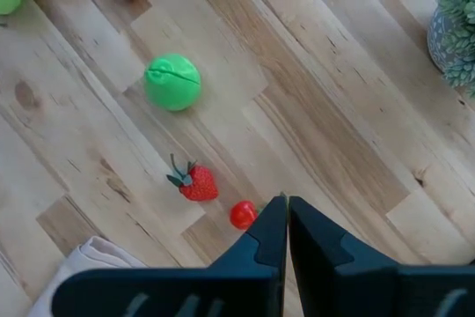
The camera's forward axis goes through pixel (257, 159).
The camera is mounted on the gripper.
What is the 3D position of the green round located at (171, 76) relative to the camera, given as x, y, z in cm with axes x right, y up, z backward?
[-7.2, 6.6, -22.7]

